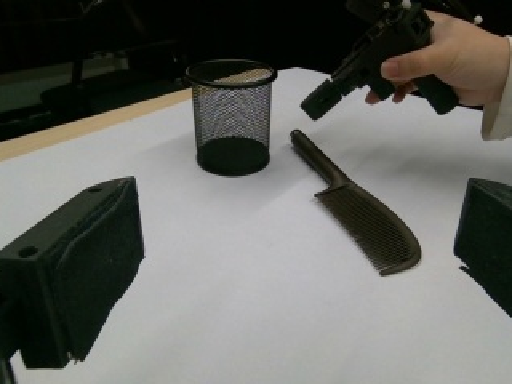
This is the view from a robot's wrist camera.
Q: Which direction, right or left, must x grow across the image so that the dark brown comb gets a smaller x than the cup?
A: left
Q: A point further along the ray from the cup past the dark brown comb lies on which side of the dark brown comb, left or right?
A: right
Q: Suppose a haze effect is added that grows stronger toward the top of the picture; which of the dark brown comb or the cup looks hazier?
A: the cup
